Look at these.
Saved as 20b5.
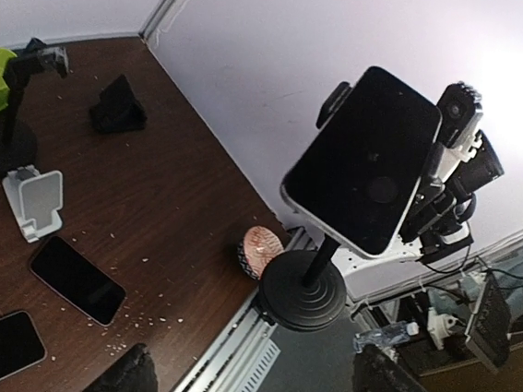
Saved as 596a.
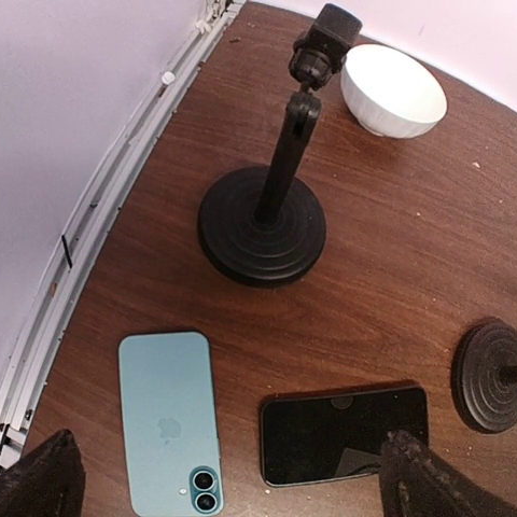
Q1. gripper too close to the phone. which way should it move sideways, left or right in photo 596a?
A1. Right.

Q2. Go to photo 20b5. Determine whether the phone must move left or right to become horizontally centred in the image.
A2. Right.

